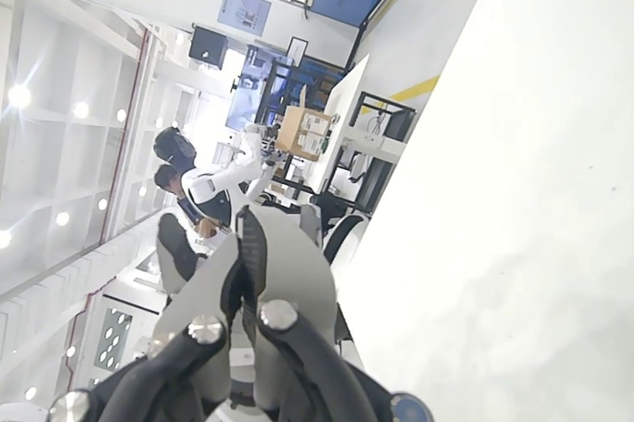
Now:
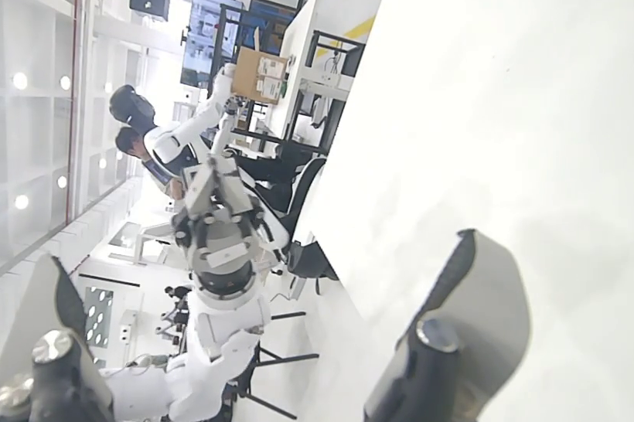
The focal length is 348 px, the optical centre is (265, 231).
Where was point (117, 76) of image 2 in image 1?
[169, 114]
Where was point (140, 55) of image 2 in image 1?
[192, 97]
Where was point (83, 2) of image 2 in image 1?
[148, 48]
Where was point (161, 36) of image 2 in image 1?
[214, 82]
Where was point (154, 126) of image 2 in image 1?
[193, 167]
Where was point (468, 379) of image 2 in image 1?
moved
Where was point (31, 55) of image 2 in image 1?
[96, 89]
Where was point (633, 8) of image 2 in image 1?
out of view
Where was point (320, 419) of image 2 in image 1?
out of view
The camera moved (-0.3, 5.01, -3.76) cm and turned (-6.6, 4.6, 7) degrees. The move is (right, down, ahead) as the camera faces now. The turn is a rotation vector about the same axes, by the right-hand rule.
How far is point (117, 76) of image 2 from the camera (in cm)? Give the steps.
In image 1: (169, 114)
Lens distortion: small
Corrected for the turn = (169, 114) rotated by (6.6, -4.6, -7) degrees = (116, 79)
Shift in y = 79 − 76 = 3 px, too small to triangulate
Estimated depth ≈ 509.7 cm
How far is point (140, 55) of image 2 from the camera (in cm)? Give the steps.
In image 1: (192, 97)
Lens distortion: small
Corrected for the turn = (192, 97) rotated by (6.6, -4.6, -7) degrees = (138, 58)
Shift in y = 58 − 55 = 3 px, too small to triangulate
Estimated depth ≈ 489.3 cm
